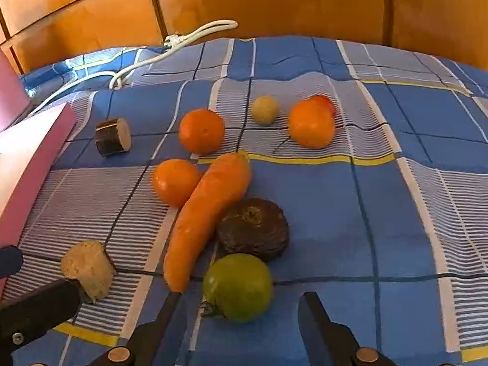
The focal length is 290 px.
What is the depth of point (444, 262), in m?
0.139
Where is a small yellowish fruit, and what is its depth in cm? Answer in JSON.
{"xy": [265, 109], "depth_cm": 25.1}
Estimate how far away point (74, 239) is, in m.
0.193
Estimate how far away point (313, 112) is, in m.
0.214
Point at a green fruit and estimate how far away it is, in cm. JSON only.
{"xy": [238, 282], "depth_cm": 13.0}
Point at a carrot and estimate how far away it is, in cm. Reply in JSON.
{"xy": [223, 186], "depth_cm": 17.9}
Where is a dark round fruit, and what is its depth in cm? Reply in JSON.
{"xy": [254, 226], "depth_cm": 15.9}
